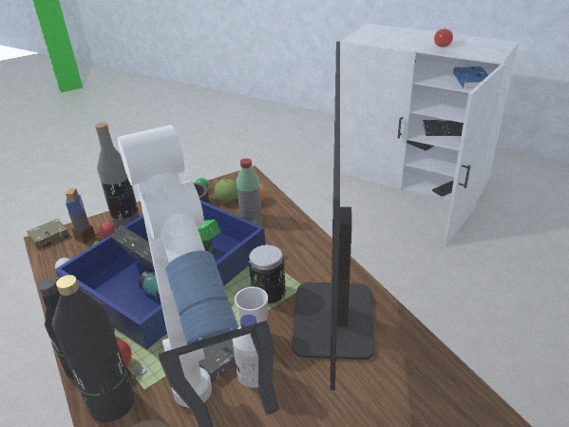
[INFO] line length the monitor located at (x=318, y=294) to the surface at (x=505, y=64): 1.66 m.
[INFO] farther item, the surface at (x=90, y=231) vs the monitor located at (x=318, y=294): The surface at (x=90, y=231).
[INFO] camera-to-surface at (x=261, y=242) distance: 1.35 m.
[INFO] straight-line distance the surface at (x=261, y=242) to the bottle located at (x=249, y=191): 0.15 m.
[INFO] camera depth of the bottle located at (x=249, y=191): 1.41 m.
